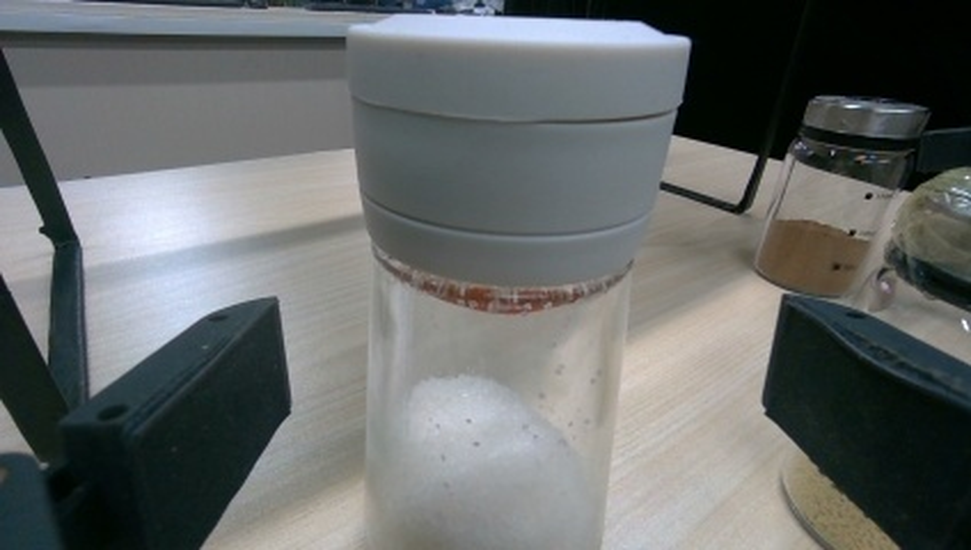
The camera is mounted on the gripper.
If the spice jar at pixel 848,166 and the white-lidded jar at pixel 514,108 traded places in a tray, with the white-lidded jar at pixel 514,108 moving to where the spice jar at pixel 848,166 is, which way in the image would the white-lidded jar at pixel 514,108 move, left or right?
=> right
For a time-of-flight sensor at the lens, would the plastic-wrapped metal lid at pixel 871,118 or the white-lidded jar at pixel 514,108 return its echo later? Answer the white-lidded jar at pixel 514,108 or the plastic-wrapped metal lid.
=> the plastic-wrapped metal lid
With x increasing rightward in the image, would sorting the list [the white-lidded jar at pixel 514,108, the plastic-wrapped metal lid] by descending x leave it unchanged?
=> no
If the robot turned its wrist camera as little as possible so that the plastic-wrapped metal lid ended up dead centre, would it turn left or right?
=> right
